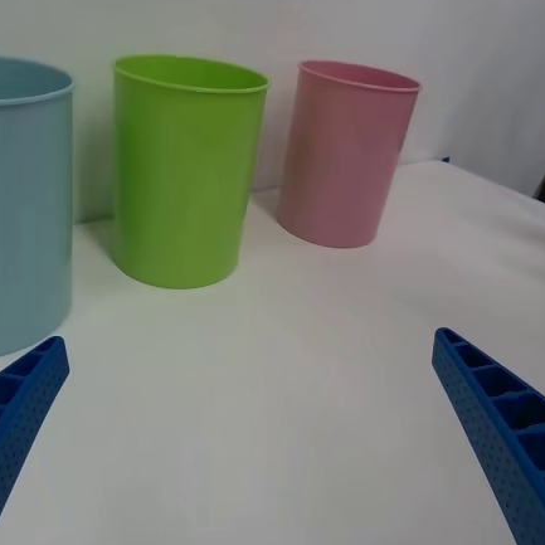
The actual distance between the green bin at <186, 150> and the pink bin at <345, 139> is close to 216 millimetres.
Between the pink bin at <345, 139> and the green bin at <186, 150>, the more distant from the lens is the pink bin.
Based on the photo, the length of the green bin at <186, 150> is estimated at 256 millimetres.
The width of the pink bin at <345, 139> is 137 millimetres.
The estimated width of the green bin at <186, 150> is 134 millimetres.
End to end, the pink bin at <345, 139> spans about 257 millimetres.
